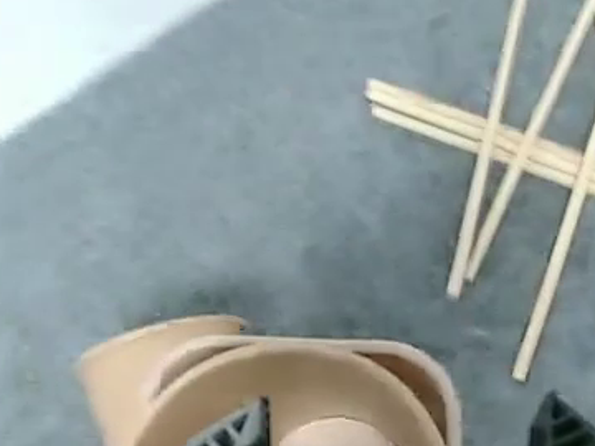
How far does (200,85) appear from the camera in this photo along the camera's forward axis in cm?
38.7

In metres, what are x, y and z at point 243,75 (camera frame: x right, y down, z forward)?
(-0.027, -0.074, 0.386)

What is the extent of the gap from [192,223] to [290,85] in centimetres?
8.7

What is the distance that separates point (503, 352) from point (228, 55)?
0.201 meters

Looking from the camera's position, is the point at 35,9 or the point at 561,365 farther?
the point at 35,9

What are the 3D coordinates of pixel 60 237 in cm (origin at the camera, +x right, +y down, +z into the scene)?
(-11.0, 0.7, 35.7)

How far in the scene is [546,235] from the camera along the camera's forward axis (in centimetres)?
32.9

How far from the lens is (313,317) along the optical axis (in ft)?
1.079

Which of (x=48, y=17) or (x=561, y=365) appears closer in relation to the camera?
(x=561, y=365)

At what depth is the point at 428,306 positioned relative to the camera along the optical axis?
32.4 cm

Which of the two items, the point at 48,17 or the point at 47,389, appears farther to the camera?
the point at 48,17

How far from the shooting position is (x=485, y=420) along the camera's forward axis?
30.2 centimetres

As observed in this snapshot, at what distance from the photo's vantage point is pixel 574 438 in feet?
0.351

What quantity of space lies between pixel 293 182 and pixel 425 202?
0.207ft

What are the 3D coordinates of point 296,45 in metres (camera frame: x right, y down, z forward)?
(0.000, -0.089, 0.389)

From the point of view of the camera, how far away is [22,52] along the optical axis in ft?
1.339

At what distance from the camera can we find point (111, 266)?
347mm

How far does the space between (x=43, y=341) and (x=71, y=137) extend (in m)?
0.105

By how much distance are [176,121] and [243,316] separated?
0.358 feet

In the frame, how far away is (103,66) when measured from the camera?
1.326 ft

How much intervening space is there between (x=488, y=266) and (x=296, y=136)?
0.112 metres
